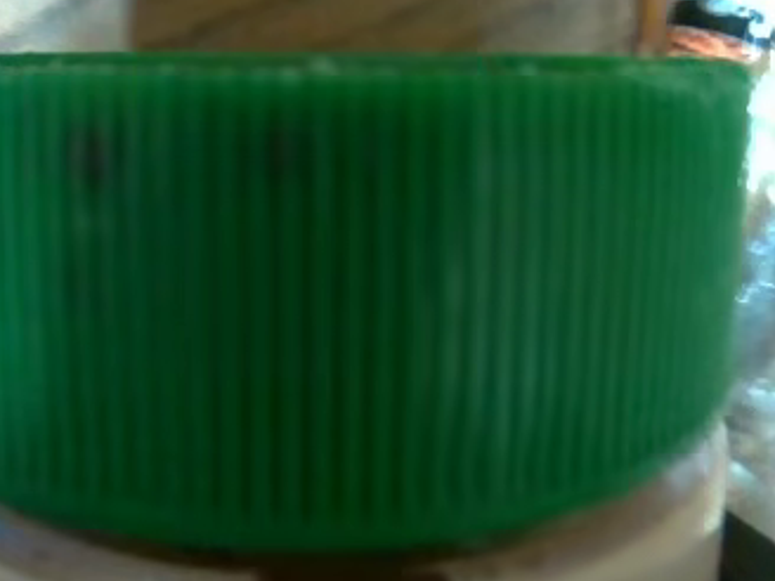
To center the gripper's aim on the green lid, which vertical direction in the camera picture?
A. up
B. down
A.
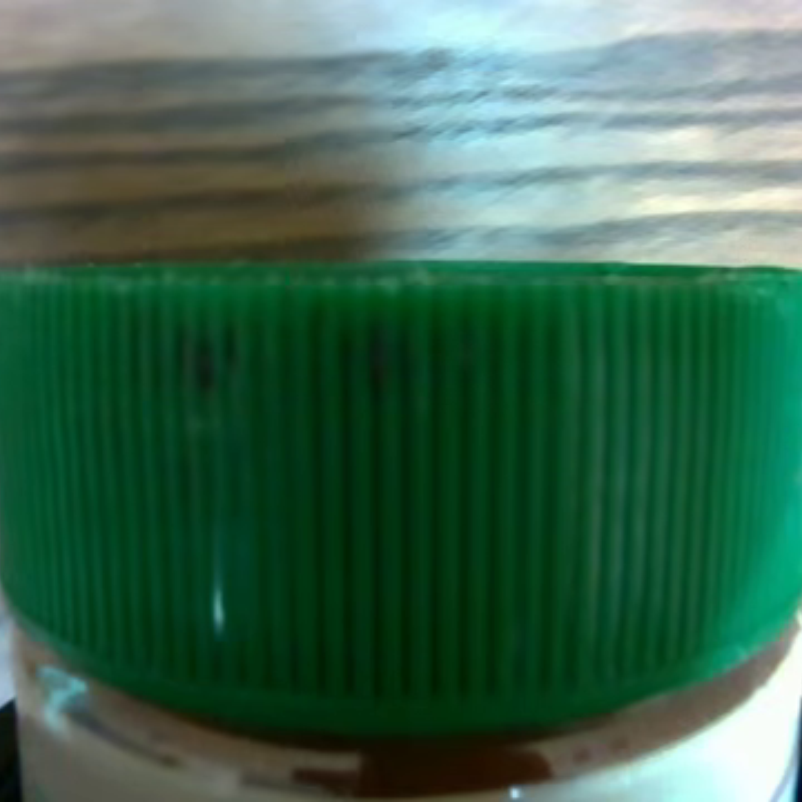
To center the gripper's aim on the ribbed green lid, which vertical direction in the camera picture?
A. up
B. down
A.
